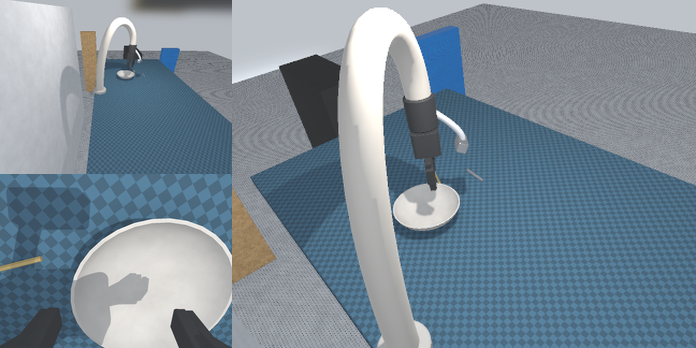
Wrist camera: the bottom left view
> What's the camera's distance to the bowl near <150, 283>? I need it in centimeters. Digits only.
17.1
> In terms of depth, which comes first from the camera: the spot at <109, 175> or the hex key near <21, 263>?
spot at <109, 175>
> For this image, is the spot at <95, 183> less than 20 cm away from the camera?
Yes
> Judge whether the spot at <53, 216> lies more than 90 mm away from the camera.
Yes
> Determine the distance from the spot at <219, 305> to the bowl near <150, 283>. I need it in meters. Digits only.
0.073
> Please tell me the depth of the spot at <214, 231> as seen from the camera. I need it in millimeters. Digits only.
154
